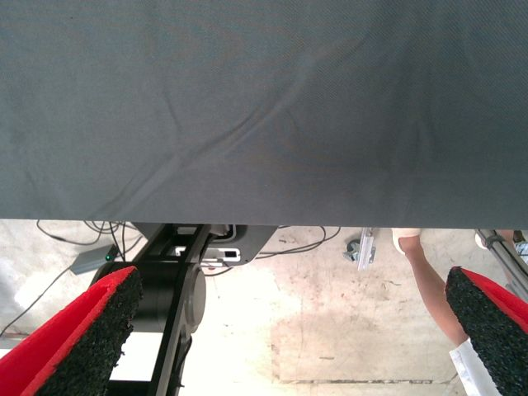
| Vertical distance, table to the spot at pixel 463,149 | 0.0 centimetres |
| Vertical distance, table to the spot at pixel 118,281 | 14.3 centimetres |
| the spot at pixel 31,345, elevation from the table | 16.5 centimetres |
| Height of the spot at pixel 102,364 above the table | 16.2 centimetres |
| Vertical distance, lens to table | 20.1 centimetres |
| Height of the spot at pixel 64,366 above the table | 16.9 centimetres |
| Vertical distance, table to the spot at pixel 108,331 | 15.6 centimetres |
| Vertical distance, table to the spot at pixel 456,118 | 0.0 centimetres |
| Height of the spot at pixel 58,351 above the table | 16.7 centimetres |
